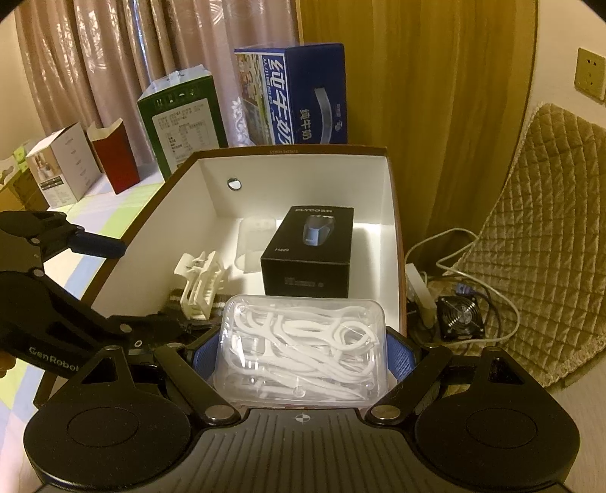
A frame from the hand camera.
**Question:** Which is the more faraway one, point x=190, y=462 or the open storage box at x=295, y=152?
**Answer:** the open storage box at x=295, y=152

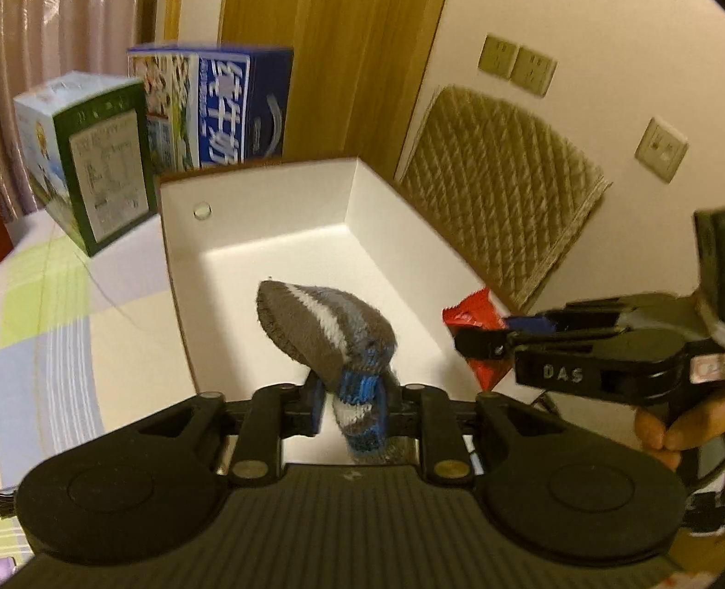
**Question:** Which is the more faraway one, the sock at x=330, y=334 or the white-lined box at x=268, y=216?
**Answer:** the white-lined box

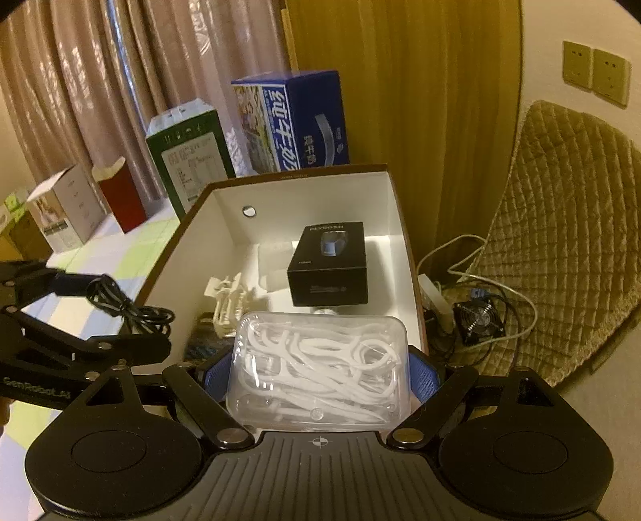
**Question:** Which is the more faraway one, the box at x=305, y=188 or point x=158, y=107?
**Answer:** point x=158, y=107

